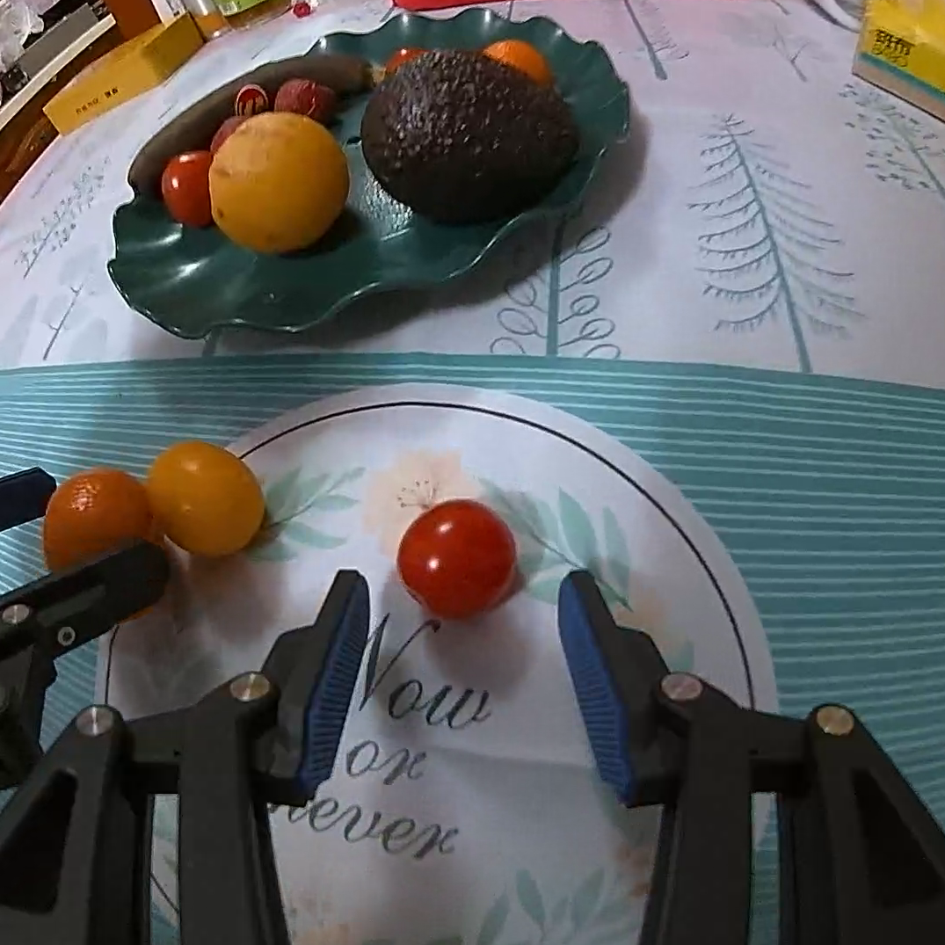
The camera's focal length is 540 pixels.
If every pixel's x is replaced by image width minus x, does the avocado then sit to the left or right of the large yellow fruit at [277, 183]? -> Left.
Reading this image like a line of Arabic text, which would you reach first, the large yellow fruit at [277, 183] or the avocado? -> The avocado.
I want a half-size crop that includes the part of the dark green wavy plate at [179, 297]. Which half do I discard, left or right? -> Right.
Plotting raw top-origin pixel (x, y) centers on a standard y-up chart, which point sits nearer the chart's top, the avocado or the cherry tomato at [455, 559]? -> The cherry tomato.
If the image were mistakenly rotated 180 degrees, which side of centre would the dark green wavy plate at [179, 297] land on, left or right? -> Right.
